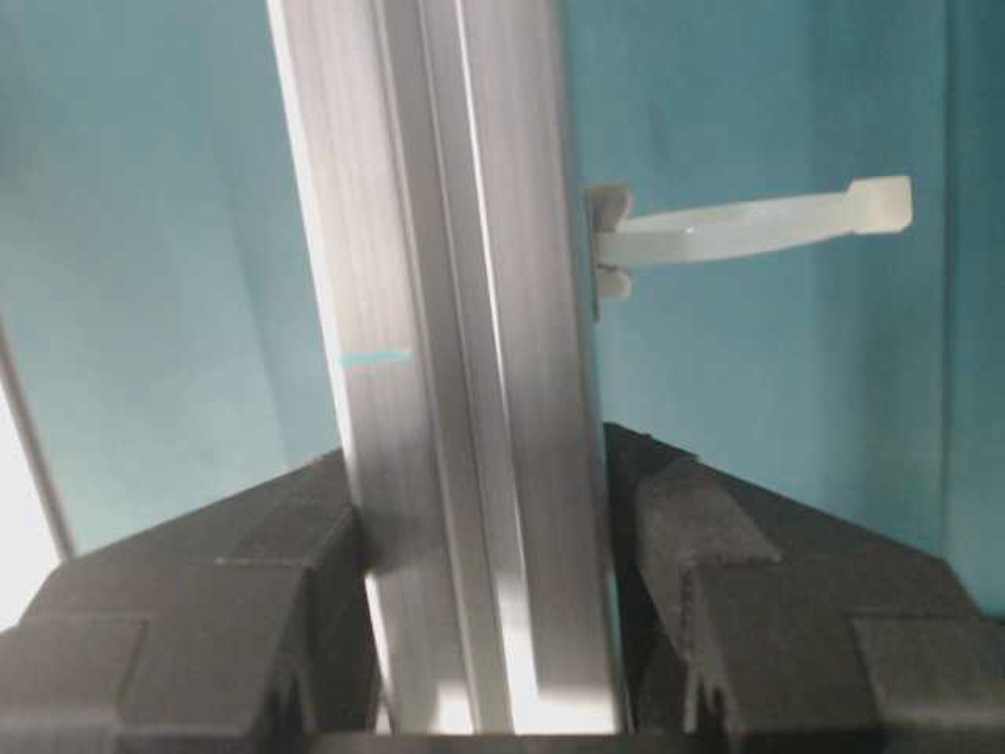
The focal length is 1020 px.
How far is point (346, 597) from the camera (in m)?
0.11
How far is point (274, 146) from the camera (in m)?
0.48
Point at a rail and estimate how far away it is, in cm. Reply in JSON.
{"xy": [457, 314], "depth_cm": 12.0}
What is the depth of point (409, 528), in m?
0.13
